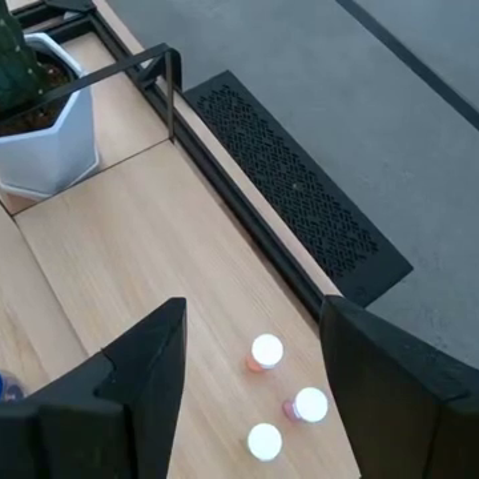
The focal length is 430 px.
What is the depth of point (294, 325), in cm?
43.2
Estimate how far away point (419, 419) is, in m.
0.06
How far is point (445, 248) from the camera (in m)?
1.49
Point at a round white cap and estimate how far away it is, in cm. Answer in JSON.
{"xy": [264, 438], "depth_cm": 33.2}
